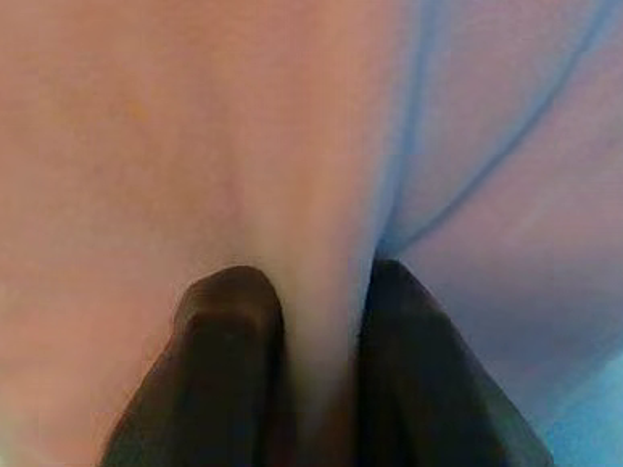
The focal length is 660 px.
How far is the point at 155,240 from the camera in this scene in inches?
3.83

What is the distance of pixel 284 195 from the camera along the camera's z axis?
0.084 m

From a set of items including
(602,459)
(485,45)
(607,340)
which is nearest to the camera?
(485,45)

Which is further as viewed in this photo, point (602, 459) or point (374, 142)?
point (602, 459)

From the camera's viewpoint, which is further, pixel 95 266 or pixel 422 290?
pixel 95 266

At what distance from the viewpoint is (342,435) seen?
8.0 cm

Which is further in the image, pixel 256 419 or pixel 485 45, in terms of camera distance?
pixel 485 45

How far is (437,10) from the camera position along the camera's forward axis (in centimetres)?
8.1

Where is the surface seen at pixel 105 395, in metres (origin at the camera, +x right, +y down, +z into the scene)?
(-0.034, 0.027, 0.105)

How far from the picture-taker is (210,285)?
7.5 centimetres

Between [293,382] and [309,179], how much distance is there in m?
0.025

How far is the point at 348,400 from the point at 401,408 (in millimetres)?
15

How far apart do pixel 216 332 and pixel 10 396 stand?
0.065m

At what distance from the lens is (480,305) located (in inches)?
3.91

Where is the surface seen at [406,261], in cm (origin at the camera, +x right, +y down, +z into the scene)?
(1.3, 0.4, 9.5)

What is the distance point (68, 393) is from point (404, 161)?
2.66 inches

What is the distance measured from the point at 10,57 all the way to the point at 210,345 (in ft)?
0.183

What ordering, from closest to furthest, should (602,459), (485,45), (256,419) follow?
(256,419), (485,45), (602,459)

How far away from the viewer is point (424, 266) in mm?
95

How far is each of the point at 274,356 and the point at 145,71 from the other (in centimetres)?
4.4

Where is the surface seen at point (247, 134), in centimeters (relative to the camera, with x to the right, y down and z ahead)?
(-0.9, -1.3, 8.5)

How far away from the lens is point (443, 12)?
0.269 ft

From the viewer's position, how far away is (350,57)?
0.258 ft
